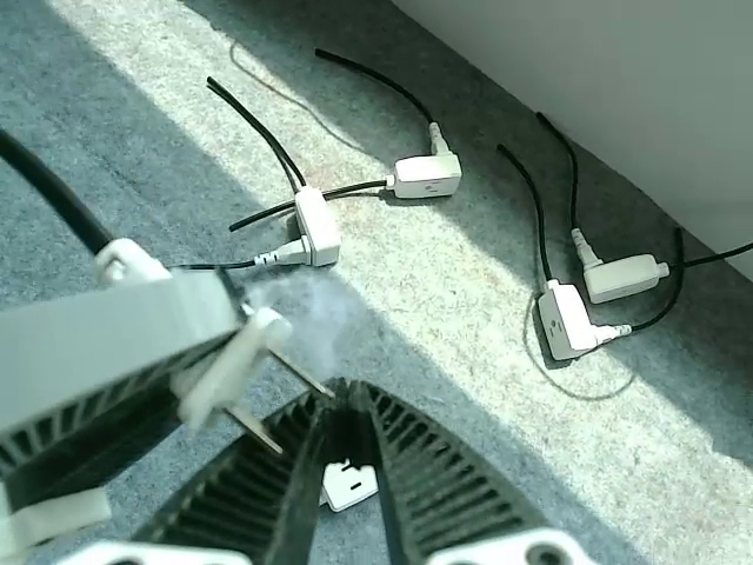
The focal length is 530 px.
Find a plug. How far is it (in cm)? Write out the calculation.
Location: (571, 332)
Edge pixels: (565, 285), (594, 348)
Size in pixels = √((594 - 565)² + (348 - 285)²) = 69 px
Actual size ≈ 4.8 cm
Depth = focal length · actual size / size in pixels = 530 · 4.8 / 69 = 36.9 cm
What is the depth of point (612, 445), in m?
0.368
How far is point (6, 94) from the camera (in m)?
0.398
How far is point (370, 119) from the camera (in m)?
0.441
